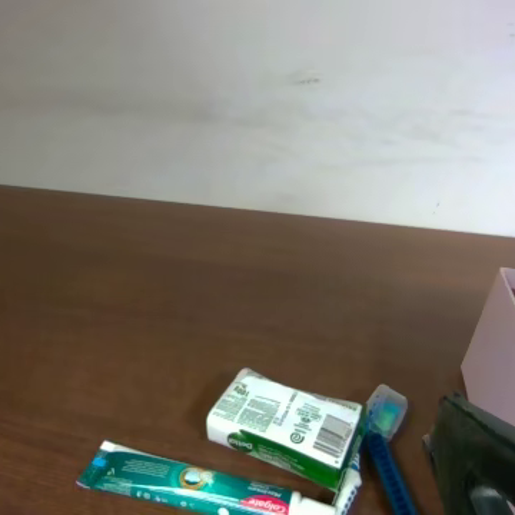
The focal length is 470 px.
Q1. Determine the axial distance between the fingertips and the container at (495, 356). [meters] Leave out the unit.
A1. 0.171

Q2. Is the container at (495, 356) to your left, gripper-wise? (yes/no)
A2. no

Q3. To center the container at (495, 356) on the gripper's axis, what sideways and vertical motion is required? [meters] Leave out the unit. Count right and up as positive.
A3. [0.186, -0.117]

